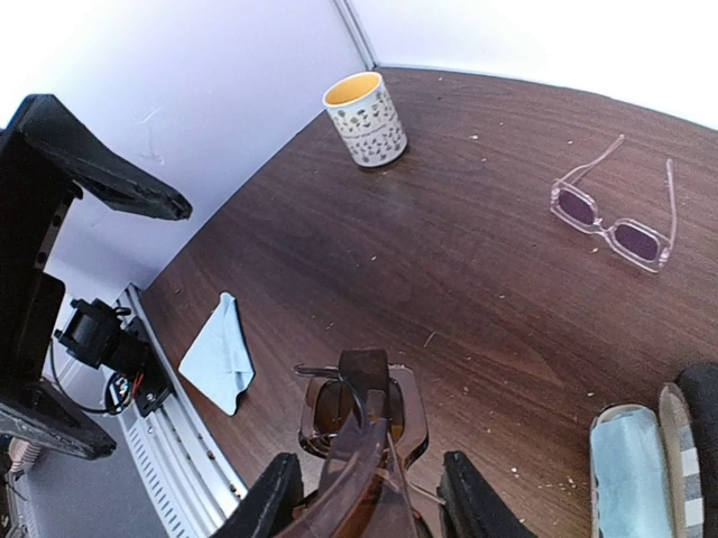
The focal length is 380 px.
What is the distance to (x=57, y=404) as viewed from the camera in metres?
0.111

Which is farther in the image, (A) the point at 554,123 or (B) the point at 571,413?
(A) the point at 554,123

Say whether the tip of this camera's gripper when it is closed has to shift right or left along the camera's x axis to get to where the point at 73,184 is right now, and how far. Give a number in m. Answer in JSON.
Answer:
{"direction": "left", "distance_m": 0.147}

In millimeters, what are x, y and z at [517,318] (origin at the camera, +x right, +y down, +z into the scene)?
(146, 50, 340)

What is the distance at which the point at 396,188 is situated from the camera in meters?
0.511

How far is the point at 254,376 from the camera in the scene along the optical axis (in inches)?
16.52

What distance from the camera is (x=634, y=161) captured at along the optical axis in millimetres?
381

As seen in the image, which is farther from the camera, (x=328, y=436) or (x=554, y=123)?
(x=554, y=123)

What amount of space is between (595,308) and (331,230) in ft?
1.121

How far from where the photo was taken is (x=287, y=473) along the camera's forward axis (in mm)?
81

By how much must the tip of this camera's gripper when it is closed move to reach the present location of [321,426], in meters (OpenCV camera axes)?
(-0.016, -0.001, 0.027)

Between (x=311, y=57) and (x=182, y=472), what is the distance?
793mm

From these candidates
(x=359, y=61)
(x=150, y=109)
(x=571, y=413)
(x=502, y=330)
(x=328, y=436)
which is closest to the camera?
(x=328, y=436)

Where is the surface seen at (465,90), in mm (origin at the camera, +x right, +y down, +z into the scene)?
(175, -305, 598)

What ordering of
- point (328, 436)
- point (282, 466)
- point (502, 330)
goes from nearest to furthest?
1. point (282, 466)
2. point (328, 436)
3. point (502, 330)

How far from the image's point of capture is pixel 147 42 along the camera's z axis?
1.651 ft

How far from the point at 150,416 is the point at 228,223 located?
34.4cm

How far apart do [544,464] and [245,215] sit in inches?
22.17

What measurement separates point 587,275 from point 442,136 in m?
0.310

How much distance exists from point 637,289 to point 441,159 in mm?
313

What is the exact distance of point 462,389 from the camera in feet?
1.058

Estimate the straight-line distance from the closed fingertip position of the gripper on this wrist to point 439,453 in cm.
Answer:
23.9

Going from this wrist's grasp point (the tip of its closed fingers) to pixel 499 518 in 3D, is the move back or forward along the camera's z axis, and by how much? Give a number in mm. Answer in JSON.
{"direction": "back", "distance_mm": 34}

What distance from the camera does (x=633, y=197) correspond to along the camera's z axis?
355mm

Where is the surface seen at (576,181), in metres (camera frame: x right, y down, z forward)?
(0.254, -0.102, 0.401)

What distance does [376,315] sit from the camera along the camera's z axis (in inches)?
15.97
